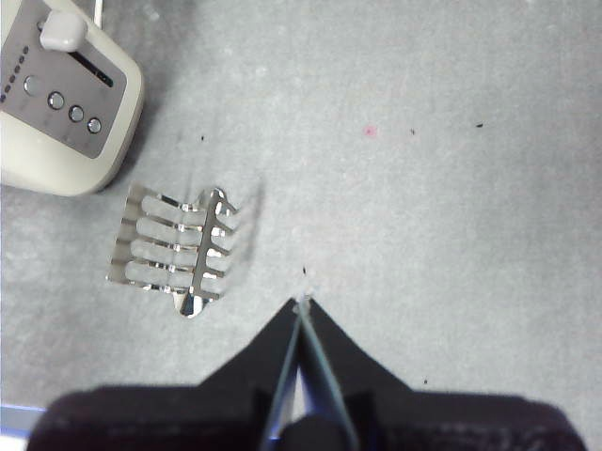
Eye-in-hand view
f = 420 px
Q1. depth from camera for the rack located at (x=180, y=248)
Options: 38 centimetres | 68 centimetres | 123 centimetres
A1. 38 centimetres

Q2. Pick the nearer of the point at (x=177, y=150) and the point at (x=261, y=339).
Options: the point at (x=177, y=150) | the point at (x=261, y=339)
A2. the point at (x=261, y=339)

Q3. Estimate depth: the point at (x=228, y=65).
Options: 42 centimetres | 10 centimetres | 21 centimetres
A3. 42 centimetres

Q4. When you look at this picture and think about how far things are from the camera, which would you say is nearer, the point at (x=109, y=29) or the point at (x=427, y=198)?
Options: the point at (x=427, y=198) | the point at (x=109, y=29)
A4. the point at (x=427, y=198)

Q5. What is the distance between the camera and the point at (x=40, y=280)?
Options: 66 centimetres | 109 centimetres | 25 centimetres | 41 centimetres
A5. 41 centimetres

Q6. What is the true 3D distance from the rack located at (x=180, y=248) to the point at (x=109, y=29)?
Options: 50 centimetres | 15 centimetres | 27 centimetres | 92 centimetres
A6. 27 centimetres

Q7. Q: distance between the point at (x=40, y=280) and the point at (x=229, y=427)?
Options: 77 centimetres | 24 centimetres | 43 centimetres
A7. 43 centimetres

Q8. Straight-line distance, the point at (x=261, y=339) to the point at (x=177, y=150)?
Options: 58 centimetres | 99 centimetres | 168 centimetres | 34 centimetres
A8. 34 centimetres

